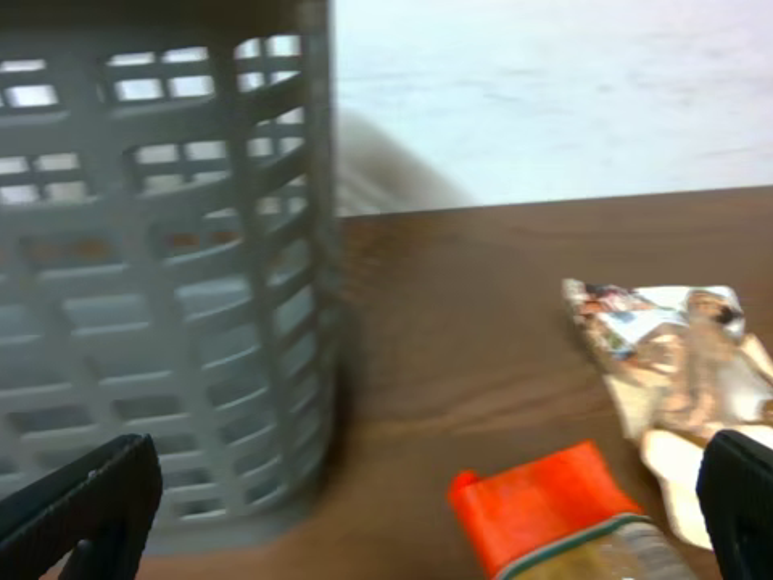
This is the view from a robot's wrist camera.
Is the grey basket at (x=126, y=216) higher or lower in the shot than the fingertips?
Higher
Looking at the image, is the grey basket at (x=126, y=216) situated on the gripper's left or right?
Left
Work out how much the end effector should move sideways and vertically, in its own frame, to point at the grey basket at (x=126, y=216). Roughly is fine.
Left 9 cm / up 3 cm
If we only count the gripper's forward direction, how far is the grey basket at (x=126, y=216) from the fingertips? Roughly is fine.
7 cm
